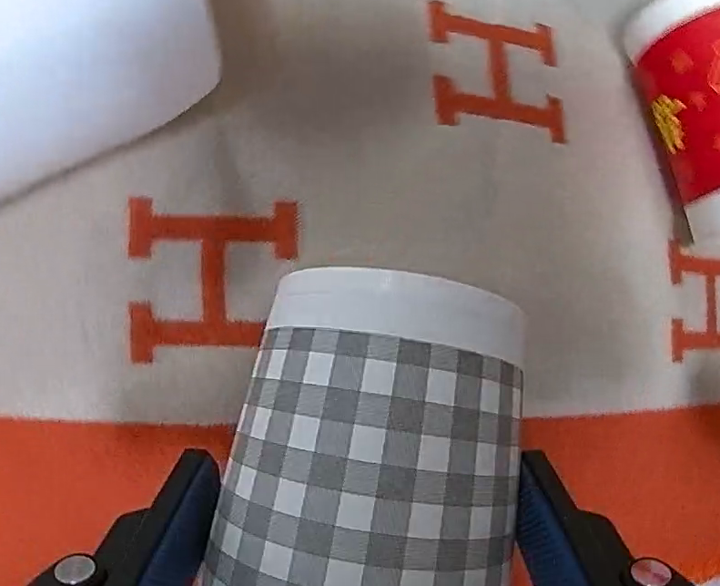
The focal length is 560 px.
Prompt: Checking: how far is the spot at (658, 298) from my camera right now?
Response: 0.174 m

Prompt: How much further from the lens than the spot at (31, 95) is the spot at (679, 24)?
Response: 0.041 m

Prompt: How far back from the lens is the spot at (560, 219)?
Response: 0.166 m

Prompt: Given the spot at (452, 103) and the spot at (375, 444), return the one farther from the camera.
Response: the spot at (452, 103)

Prompt: Find the depth of the spot at (361, 118).
Response: 0.153 m

Prompt: Give me the direct distance from the spot at (375, 444) to the spot at (452, 103).
Response: 0.112 m

